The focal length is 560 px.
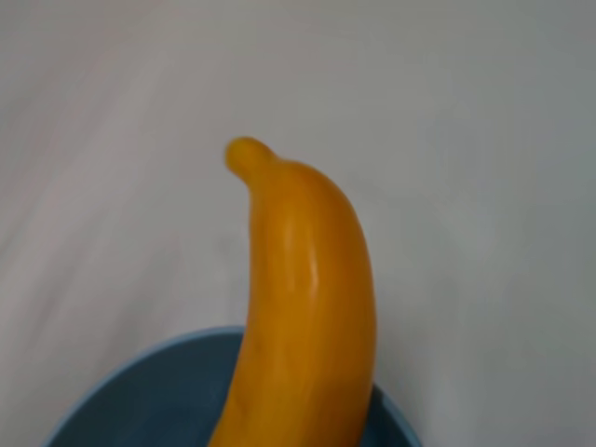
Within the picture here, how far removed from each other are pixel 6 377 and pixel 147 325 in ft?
0.290

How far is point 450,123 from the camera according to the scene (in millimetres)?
333

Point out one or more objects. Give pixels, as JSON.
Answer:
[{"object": "bowl", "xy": [141, 392]}]

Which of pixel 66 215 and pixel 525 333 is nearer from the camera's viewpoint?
pixel 525 333

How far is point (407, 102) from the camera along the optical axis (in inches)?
13.72

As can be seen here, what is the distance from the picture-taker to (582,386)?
0.246 metres

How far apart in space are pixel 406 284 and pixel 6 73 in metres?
0.382

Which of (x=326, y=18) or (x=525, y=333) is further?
(x=326, y=18)

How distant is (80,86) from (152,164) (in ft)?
0.378

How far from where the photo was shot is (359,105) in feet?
1.171

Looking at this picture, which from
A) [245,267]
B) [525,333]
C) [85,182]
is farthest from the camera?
[85,182]

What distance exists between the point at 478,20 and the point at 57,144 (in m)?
0.302

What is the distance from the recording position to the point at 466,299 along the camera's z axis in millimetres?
277

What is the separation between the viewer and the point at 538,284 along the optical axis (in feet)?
0.892

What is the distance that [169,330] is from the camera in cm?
31.3

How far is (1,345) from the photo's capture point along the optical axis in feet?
1.106

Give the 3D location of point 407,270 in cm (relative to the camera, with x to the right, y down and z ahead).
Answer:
(5.3, 2.4, 29.3)

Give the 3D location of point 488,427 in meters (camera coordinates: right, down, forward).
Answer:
(0.080, 0.088, 0.247)
